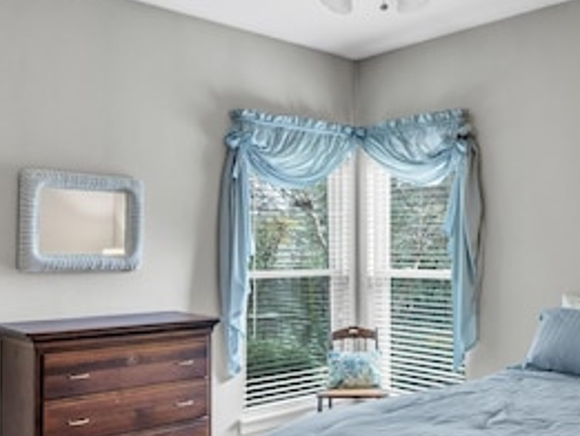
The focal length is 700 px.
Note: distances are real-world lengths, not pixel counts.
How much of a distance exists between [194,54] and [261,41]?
1.66 feet

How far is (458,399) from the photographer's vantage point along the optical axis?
269 cm

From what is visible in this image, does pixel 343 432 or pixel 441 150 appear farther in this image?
pixel 441 150

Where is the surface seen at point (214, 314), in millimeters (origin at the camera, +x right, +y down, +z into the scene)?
(-437, 603, 4424)

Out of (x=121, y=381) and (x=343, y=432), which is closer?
(x=343, y=432)

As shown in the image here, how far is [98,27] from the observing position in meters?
4.07

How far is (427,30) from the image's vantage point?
14.5 feet

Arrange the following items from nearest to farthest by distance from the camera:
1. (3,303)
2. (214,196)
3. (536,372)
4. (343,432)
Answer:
(343,432)
(536,372)
(3,303)
(214,196)

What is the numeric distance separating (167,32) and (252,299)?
1690mm

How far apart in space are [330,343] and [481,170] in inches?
65.4

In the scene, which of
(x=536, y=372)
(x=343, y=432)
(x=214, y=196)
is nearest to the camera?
(x=343, y=432)

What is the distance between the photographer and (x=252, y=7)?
165 inches

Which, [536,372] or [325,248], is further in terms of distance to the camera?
[325,248]

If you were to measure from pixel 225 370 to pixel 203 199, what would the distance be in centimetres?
106

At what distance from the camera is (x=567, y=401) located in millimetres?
2570

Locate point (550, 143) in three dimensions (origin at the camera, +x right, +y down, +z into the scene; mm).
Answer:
(1492, -429, 3839)

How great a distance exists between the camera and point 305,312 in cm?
488

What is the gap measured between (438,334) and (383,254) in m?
0.74

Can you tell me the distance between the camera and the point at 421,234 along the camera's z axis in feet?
15.3

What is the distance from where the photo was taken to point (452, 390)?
2.86 metres

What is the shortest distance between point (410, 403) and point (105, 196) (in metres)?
2.15

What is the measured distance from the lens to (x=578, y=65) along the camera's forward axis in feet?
12.2

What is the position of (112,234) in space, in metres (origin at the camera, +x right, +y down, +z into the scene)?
(-0.93, 0.10, 4.03)
